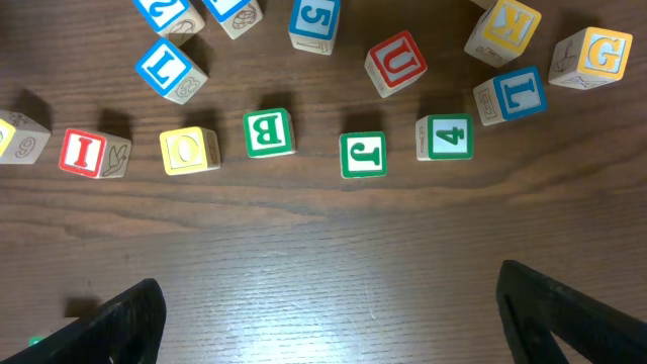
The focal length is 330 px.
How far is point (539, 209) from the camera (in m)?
0.248
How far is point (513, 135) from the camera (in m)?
0.247
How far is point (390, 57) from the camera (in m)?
0.217
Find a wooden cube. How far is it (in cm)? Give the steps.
Position in the image: (95, 152)
Opposite edges: (90, 177), (100, 133)
Size in the image = √((100 - 90)² + (177 - 133)²) = 45 px
Real size ≈ 3.2 cm
Depth = focal length × real size / size in the image = 330 × 3.2 / 45 = 23.5 cm
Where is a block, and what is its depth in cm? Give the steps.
Position in the image: (591, 54)
Opposite edges: (584, 89), (596, 29)
Size in the image = √((596 - 584)² + (89 - 29)²) = 61 px
Real size ≈ 4.1 cm
Depth = focal length × real size / size in the image = 330 × 4.1 / 61 = 22.2 cm
